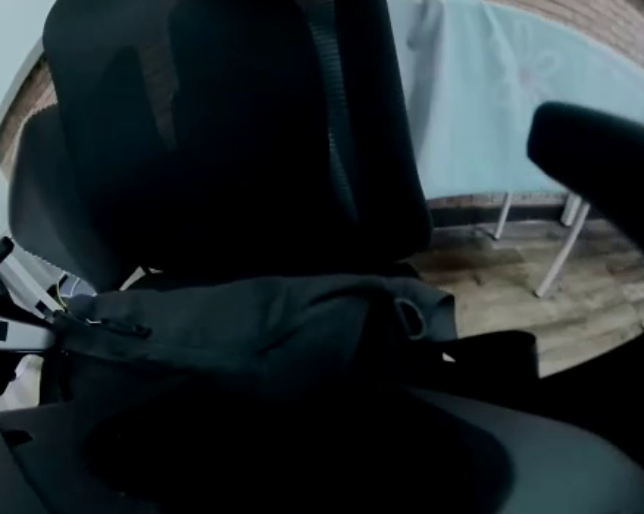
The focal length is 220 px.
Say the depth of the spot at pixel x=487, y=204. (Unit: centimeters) It's 91.3 cm away.
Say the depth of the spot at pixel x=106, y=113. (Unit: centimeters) It's 17.1 cm away.
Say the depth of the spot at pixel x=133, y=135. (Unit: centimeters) It's 18.9 cm away.
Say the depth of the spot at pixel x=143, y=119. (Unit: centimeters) It's 18.1 cm away.
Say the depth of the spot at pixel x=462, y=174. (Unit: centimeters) It's 27.7 cm away.
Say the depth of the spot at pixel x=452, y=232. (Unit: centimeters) It's 95.4 cm away.
